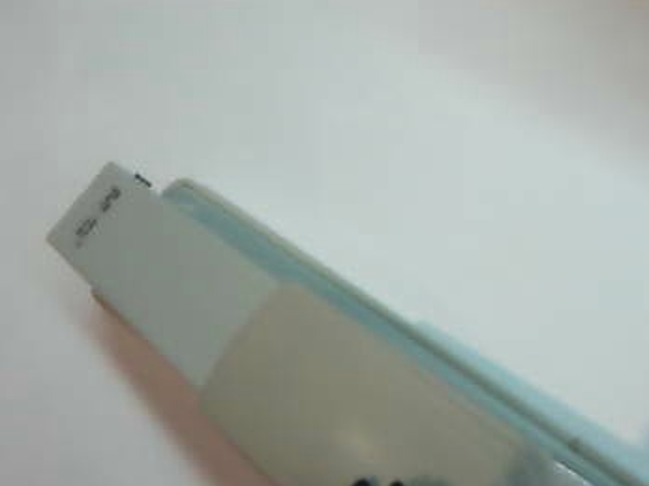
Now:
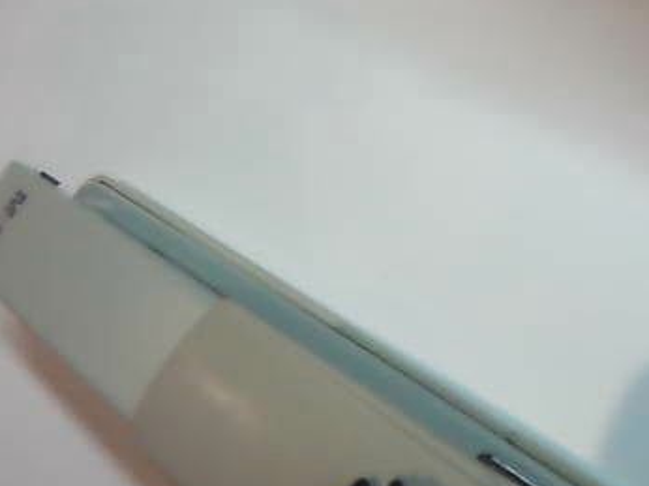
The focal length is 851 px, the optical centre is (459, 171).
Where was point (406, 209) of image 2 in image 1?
[470, 223]
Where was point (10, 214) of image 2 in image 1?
[104, 209]
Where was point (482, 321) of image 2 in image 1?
[544, 333]
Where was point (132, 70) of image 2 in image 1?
[205, 76]
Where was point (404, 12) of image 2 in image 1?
[471, 34]
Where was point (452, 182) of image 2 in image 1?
[516, 200]
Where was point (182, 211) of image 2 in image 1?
[254, 213]
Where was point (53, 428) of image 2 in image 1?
[128, 414]
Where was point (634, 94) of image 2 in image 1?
out of view
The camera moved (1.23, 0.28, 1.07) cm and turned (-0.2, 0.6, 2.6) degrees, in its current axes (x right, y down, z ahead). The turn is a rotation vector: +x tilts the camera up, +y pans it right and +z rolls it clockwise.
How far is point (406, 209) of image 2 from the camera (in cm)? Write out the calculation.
In image 1: (470, 223)
Lens distortion: small
With the camera's turn undone = (470, 223) rotated by (0.2, -0.6, -2.6) degrees = (463, 220)
Disparity in x = 463 - 406 = 57 px
Pixels from centre = 463 - 459 = 4 px
Depth = (focal length * move right - pixels from centre * move ahead) / disparity = (851 * 1.23 - 4 * 1.07) / 57 = (1046.73 - 4.28) / 57 = 1042.45 / 57 = 18.3 cm
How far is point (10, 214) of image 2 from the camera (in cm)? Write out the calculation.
In image 1: (104, 209)
Lens distortion: small
With the camera's turn undone = (104, 209) rotated by (0.2, -0.6, -2.6) degrees = (96, 223)
Disparity in x = 96 - 10 = 86 px
Pixels from centre = 96 - 459 = -363 px
Depth = (focal length * move right - pixels from centre * move ahead) / disparity = (851 * 1.23 - (-363) * 1.07) / 86 = (1046.73 - (-388.41)) / 86 = 1435.14 / 86 = 16.7 cm
